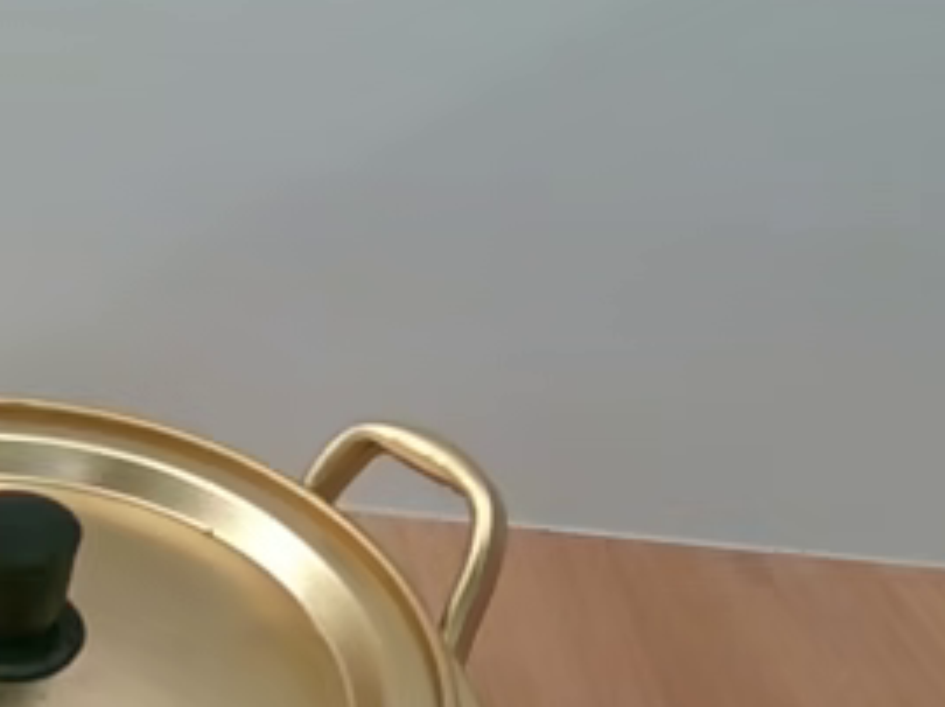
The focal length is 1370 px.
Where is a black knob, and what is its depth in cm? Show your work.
Location: (1, 624)
Edge pixels: (3, 491), (3, 680)
Size in pixels = 680 − 491 = 189 px
Real size ≈ 3.1 cm
Distance = focal length × real size / size in pixels = 1370 × 3.1 / 189 = 22.5 cm
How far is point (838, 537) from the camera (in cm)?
46.8
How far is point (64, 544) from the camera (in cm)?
22.3
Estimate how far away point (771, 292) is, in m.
0.416
